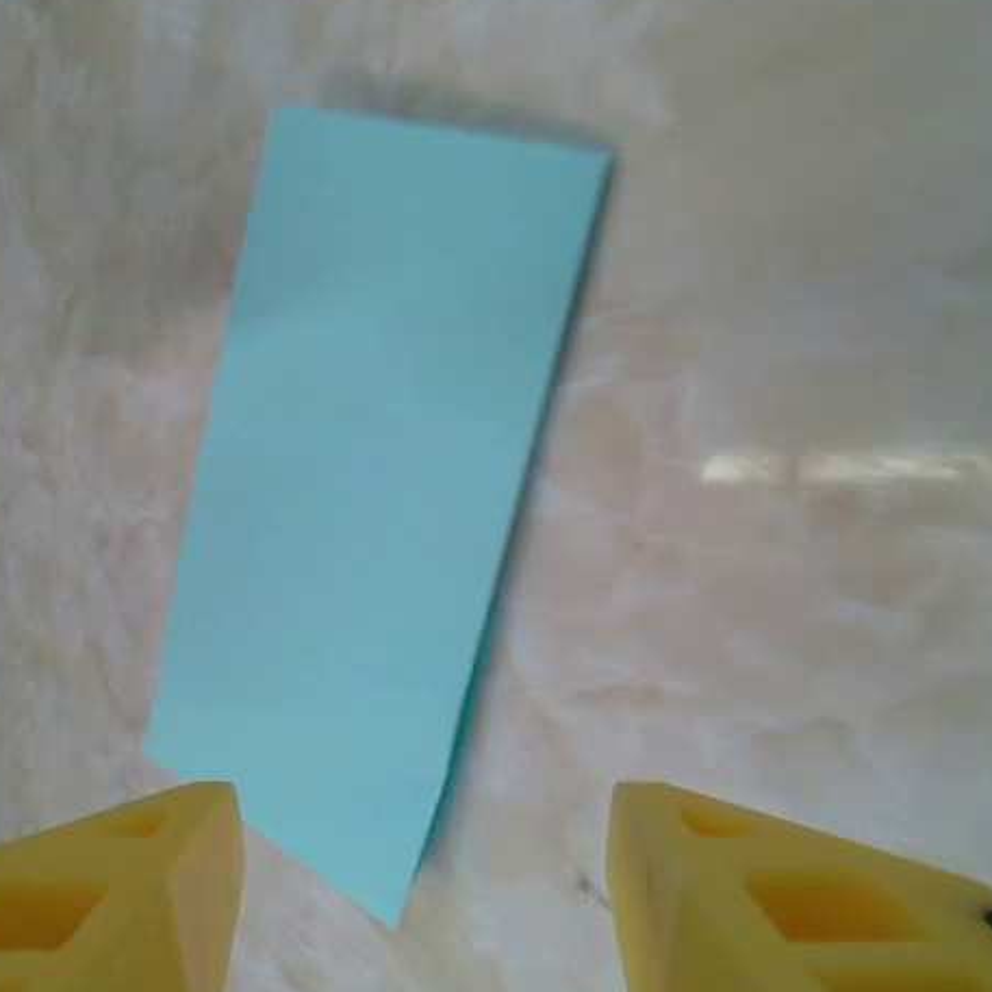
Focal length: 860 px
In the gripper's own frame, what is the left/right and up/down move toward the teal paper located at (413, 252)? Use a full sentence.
In the tool frame, pointing the fingers straight at the teal paper located at (413, 252) calls for a shift of 0.2 cm to the left and 3.5 cm up.
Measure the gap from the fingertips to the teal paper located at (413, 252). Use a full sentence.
The gap between the jaw tips and the teal paper located at (413, 252) is about 15.3 cm.
